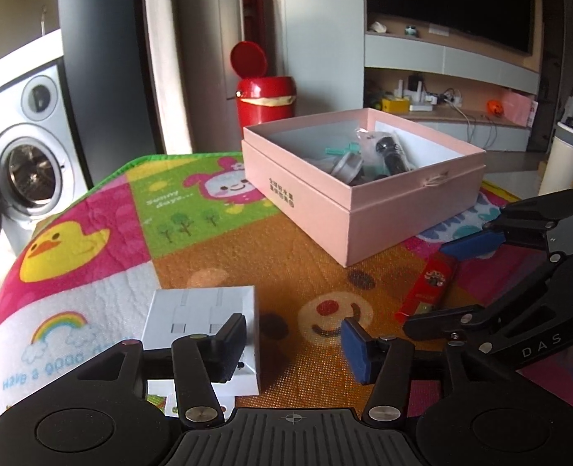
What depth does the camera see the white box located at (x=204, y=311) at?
about 0.177 m
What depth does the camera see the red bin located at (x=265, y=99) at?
about 1.121 m
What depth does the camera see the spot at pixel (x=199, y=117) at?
about 1.302 m
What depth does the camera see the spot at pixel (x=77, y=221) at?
about 0.324 m
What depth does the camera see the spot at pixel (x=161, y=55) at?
about 0.925 m
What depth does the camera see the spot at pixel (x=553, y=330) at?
about 0.089 m
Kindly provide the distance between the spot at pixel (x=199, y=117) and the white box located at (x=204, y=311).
about 1.306 m
